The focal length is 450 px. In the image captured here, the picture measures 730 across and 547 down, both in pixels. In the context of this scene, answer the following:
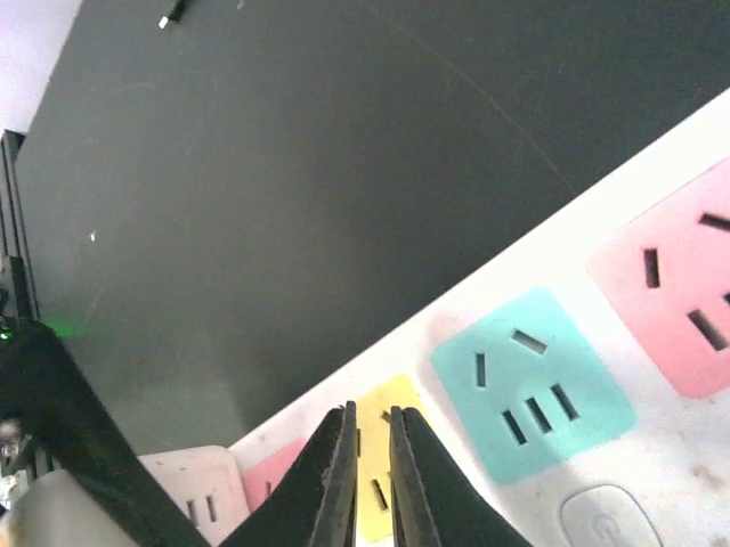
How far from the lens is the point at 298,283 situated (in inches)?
7.39

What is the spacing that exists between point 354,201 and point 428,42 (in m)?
0.064

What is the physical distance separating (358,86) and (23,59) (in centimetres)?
52.4

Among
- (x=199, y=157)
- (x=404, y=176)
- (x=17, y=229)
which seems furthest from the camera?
(x=17, y=229)

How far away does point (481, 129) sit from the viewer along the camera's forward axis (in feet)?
0.473

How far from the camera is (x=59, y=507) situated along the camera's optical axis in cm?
10.7

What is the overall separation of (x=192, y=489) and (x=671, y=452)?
5.80 inches

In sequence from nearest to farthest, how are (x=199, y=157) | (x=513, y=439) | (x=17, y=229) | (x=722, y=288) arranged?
(x=722, y=288), (x=513, y=439), (x=199, y=157), (x=17, y=229)

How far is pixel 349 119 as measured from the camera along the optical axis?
0.598 ft

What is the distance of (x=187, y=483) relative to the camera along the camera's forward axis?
6.20 inches

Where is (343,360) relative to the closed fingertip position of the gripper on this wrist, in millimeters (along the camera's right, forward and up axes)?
(-9, 72, 1)

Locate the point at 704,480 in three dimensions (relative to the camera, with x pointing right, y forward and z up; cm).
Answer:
(7.7, 9.9, -4.6)

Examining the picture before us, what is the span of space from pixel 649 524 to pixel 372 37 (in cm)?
18.4

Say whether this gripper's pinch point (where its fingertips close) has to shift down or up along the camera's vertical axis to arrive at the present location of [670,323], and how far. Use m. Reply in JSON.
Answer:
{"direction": "up", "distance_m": 0.022}

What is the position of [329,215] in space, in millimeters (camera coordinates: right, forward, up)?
(-13, 182, 24)

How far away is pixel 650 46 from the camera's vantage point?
117 millimetres

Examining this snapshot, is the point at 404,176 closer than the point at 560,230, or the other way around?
the point at 560,230

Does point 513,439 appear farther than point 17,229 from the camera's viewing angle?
No

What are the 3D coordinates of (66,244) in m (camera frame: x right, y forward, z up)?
(-0.243, 0.366, 0.025)

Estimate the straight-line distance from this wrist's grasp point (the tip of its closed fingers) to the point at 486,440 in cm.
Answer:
4.8

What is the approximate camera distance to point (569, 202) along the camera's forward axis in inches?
4.86

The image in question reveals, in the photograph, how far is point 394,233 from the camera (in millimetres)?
160

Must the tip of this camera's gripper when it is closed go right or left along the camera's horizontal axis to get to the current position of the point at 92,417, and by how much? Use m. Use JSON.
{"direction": "left", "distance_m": 0.066}

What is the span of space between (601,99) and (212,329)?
7.39 inches

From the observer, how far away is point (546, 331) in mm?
123

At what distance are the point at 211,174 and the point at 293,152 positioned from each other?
0.211 feet

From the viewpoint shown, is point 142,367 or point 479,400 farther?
point 142,367
